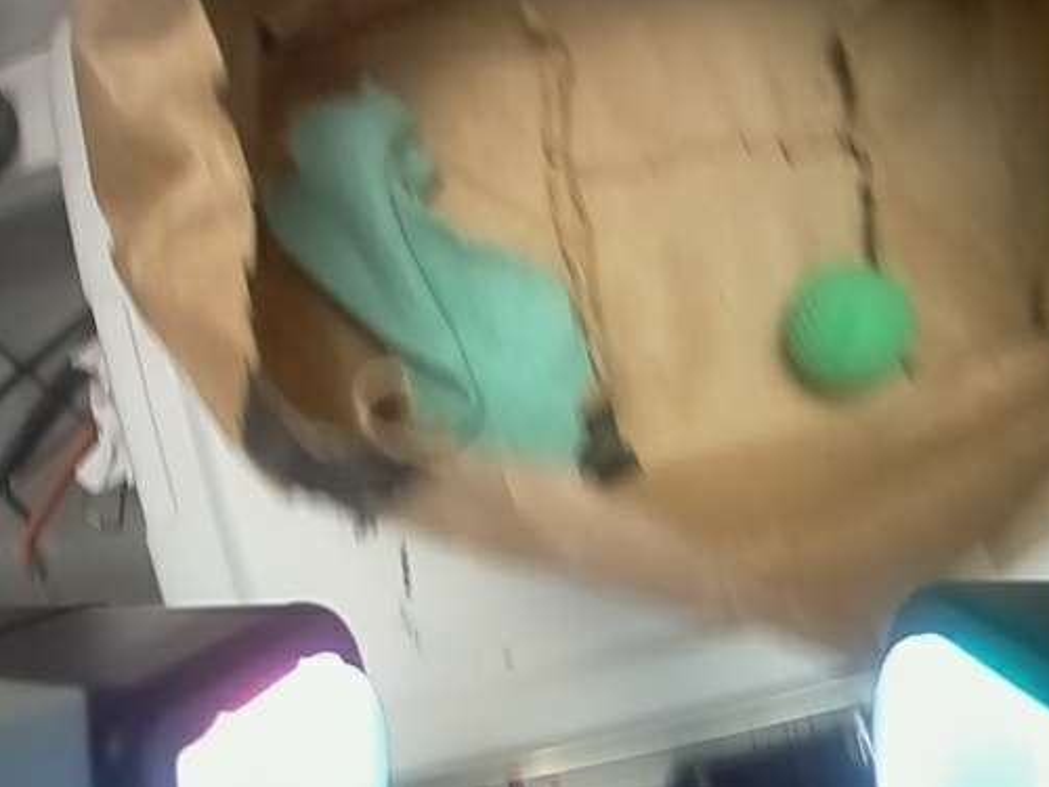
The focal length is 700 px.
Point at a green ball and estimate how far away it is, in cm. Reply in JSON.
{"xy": [852, 317], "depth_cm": 23.1}
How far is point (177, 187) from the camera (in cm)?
12.4
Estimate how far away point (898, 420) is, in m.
0.23
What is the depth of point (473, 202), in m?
0.24
